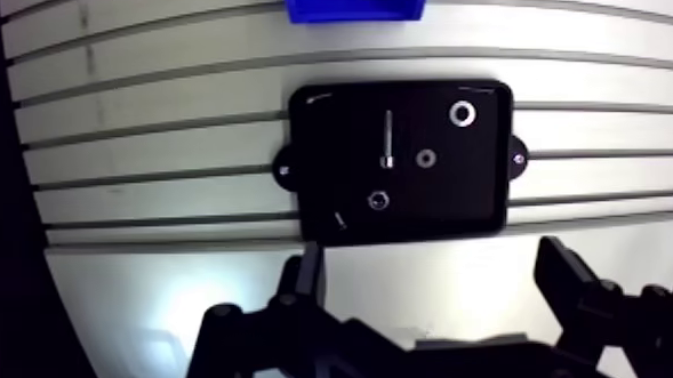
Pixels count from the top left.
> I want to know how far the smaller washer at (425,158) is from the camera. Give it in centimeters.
40.2 cm
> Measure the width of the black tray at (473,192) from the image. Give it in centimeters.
15.2 cm
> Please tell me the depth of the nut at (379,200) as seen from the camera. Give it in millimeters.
415 mm
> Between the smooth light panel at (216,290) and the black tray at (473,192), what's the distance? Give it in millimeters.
286 mm
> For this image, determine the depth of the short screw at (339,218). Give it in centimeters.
42.0 cm
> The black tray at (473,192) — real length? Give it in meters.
0.239 m
